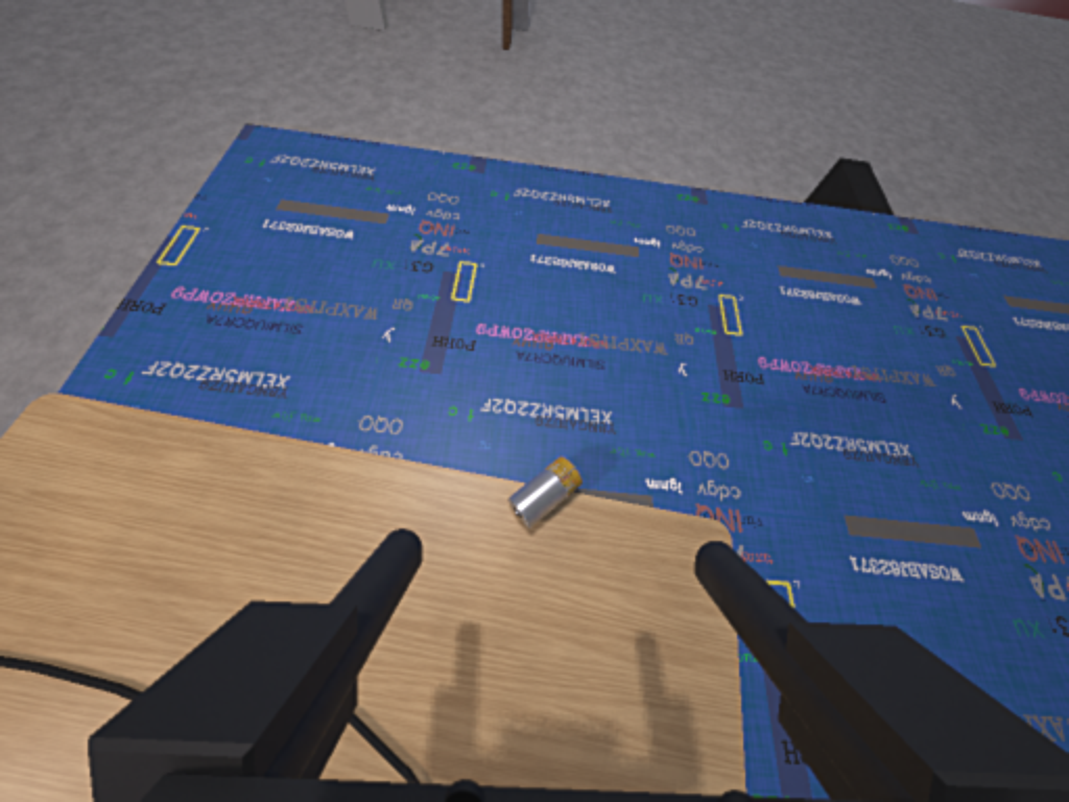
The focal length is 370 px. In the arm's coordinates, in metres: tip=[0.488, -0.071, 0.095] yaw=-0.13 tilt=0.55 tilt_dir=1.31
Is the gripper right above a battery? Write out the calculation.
Battery: at (545, 491)
Where the gripper would land: (527, 565)
Gap right in the picture ≈ 0.009 m
Gap up in the picture ≈ 0.047 m
Picture right, in the arm's axes = (cos(yaw), sin(yaw)) = (cos(-0.13), sin(-0.13)) = (0.992, -0.130)
Picture up, in the arm's axes = (-sin(yaw), cos(yaw)) = (0.130, 0.992)
Move = gap right * picture right + gap up * picture up = 0.009 * (0.992, -0.130) + 0.047 * (0.130, 0.992) = (0.015, 0.045) m
Target = tip + move = (0.488, -0.071) + (0.015, 0.045) = (0.503, -0.026) m
Distance to move = sqrt(0.015^2 + 0.045^2) = 0.047 m
Lined up (within 0.02 m)? 0.047 >= 0.02, so no
